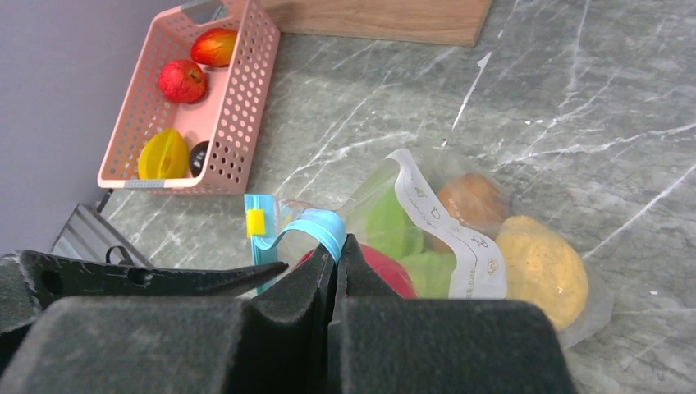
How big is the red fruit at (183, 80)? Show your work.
Physical size ≈ 7.0 cm
Edges: (166, 97), (198, 66)
Size in the image = √((198 - 166)² + (97 - 66)²) = 45 px
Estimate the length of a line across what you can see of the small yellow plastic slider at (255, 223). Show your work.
Physical size ≈ 1.4 cm
Edges: (254, 209), (256, 235)
Size in the image = √((256 - 254)² + (235 - 209)²) = 26 px
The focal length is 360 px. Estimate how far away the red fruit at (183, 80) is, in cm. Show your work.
Depth = focal length × physical size / size in the image = 360 × 7.0 / 45 = 56.0 cm
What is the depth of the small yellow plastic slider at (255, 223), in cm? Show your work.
Depth = focal length × physical size / size in the image = 360 × 1.4 / 26 = 19.4 cm
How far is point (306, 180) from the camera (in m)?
0.448
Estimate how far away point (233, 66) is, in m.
0.455
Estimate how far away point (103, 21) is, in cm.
56.8
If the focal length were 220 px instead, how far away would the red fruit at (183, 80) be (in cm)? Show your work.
Depth = focal length × physical size / size in the image = 220 × 7.0 / 45 = 34.2 cm
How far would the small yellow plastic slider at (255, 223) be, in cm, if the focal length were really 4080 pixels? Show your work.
Depth = focal length × physical size / size in the image = 4080 × 1.4 / 26 = 219.7 cm
